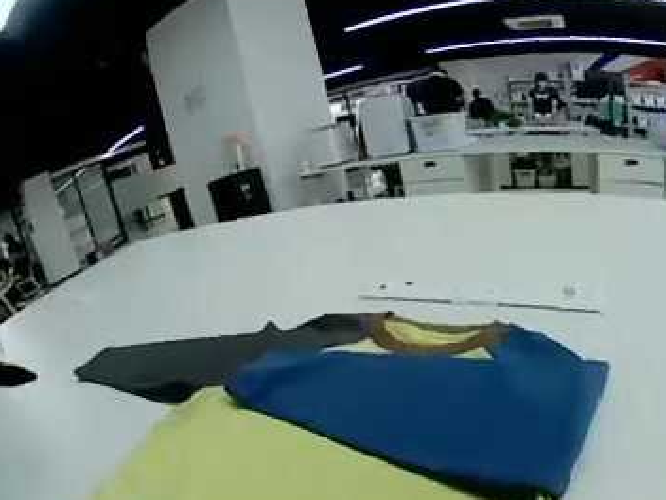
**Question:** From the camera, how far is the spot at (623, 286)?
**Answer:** 37.6 cm

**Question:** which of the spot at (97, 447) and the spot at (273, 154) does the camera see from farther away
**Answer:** The spot at (273, 154)

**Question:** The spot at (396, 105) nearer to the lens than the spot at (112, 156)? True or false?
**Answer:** True

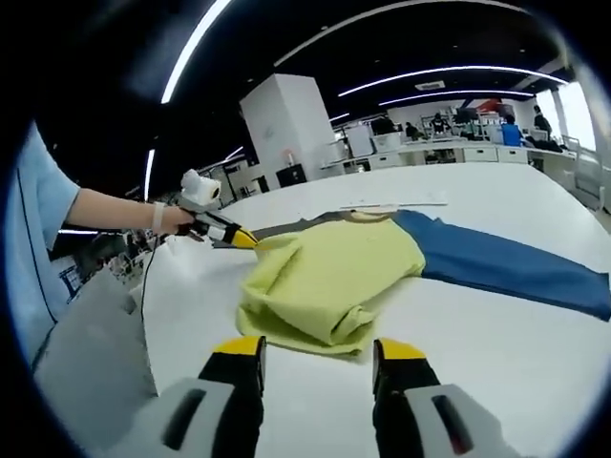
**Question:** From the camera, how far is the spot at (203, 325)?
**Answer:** 24.4 cm

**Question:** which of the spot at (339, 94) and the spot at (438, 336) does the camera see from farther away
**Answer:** The spot at (339, 94)

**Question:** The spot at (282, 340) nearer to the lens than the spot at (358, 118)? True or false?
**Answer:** True

